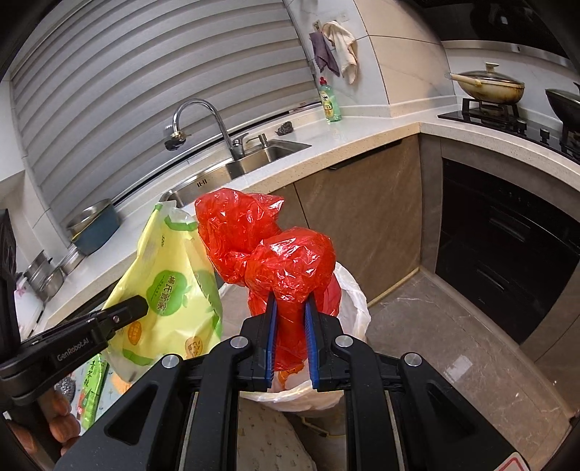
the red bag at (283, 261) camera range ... 0.115 metres
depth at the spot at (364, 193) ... 0.671 metres
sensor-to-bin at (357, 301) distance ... 0.275 metres
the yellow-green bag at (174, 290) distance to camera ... 0.180 metres
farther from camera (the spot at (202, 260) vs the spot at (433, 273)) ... The spot at (433, 273)
